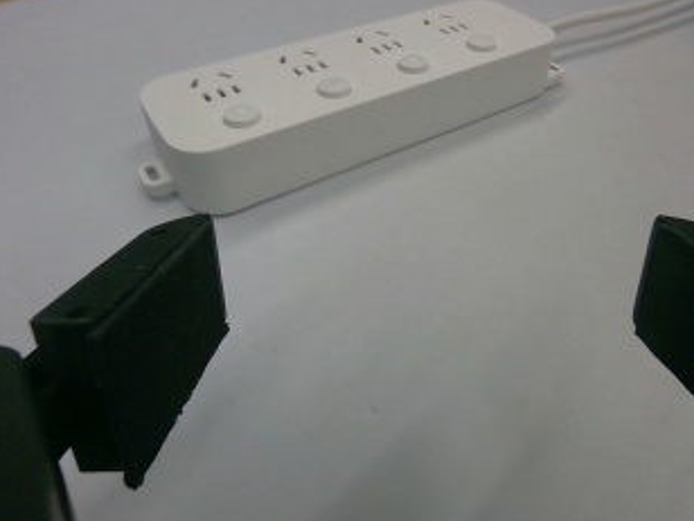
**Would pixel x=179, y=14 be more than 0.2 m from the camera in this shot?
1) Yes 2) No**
1

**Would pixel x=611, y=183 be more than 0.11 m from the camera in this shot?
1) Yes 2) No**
1

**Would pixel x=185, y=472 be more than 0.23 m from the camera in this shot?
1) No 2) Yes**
1

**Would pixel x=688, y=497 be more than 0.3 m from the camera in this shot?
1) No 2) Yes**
1

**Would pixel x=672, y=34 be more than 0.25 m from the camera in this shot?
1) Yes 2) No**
1

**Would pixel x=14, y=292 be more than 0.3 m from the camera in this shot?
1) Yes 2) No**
2

